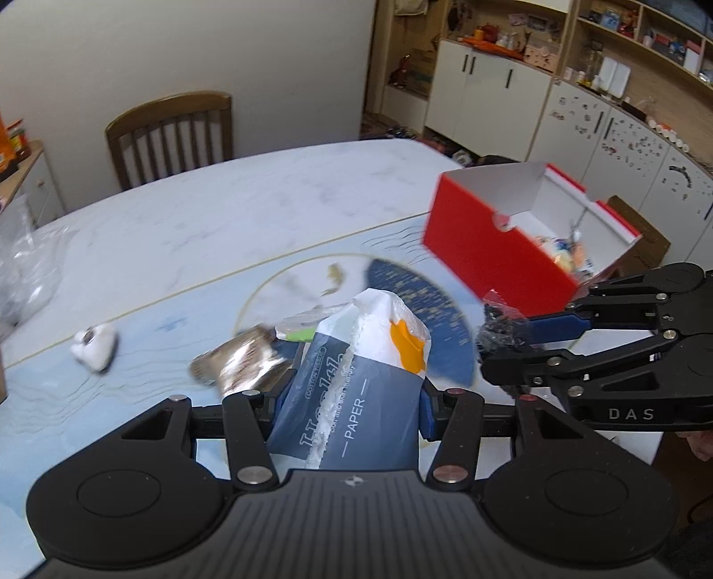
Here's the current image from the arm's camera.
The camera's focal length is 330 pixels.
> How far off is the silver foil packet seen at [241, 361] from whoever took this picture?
25.1 cm
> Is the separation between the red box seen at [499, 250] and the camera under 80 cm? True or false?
true
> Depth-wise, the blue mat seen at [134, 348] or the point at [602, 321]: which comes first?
the point at [602, 321]
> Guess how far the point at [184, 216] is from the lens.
44.1 cm
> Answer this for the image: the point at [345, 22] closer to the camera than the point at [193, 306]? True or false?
false
